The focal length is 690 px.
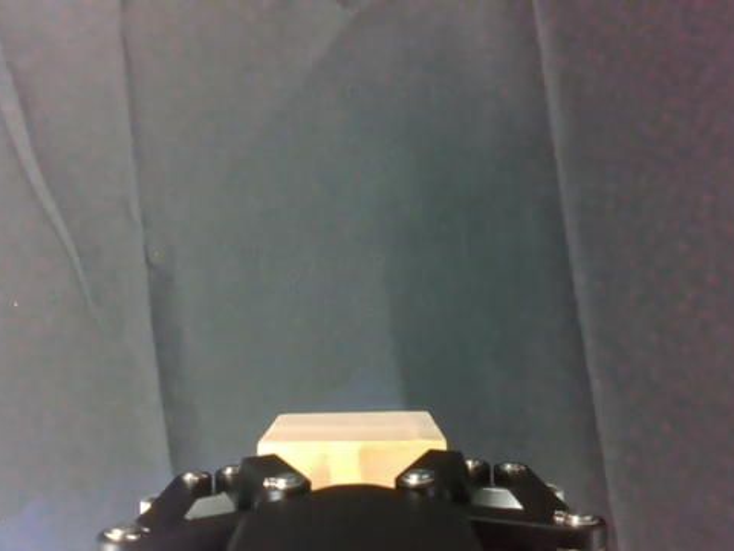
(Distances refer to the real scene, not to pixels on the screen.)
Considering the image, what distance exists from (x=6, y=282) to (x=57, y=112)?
89mm

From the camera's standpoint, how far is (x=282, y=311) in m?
0.347

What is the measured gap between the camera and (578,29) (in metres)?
0.351

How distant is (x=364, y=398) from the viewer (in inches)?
13.64

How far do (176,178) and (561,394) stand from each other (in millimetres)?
222

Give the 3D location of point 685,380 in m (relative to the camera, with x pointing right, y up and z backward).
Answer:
(0.159, -0.052, -0.348)

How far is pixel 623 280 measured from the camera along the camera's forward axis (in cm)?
34.9

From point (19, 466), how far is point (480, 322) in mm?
240

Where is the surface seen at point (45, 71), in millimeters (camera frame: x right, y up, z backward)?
(-162, 103, -349)

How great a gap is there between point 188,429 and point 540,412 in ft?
0.577

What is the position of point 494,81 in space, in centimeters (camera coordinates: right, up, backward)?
(6.5, 9.8, -35.0)

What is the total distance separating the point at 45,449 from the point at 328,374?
145 mm

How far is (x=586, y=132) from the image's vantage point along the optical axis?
35.0cm

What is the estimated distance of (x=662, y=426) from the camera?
0.347m

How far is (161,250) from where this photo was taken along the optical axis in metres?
0.347

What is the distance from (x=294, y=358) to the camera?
1.138 feet

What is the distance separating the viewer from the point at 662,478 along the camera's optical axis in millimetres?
347

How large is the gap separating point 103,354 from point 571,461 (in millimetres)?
239
